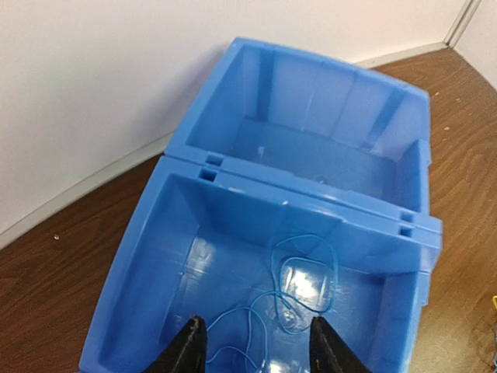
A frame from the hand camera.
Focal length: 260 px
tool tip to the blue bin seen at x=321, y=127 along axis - 24.4 cm.
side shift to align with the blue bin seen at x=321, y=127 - 7.6 cm right.
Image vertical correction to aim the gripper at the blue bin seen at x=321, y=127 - Up.
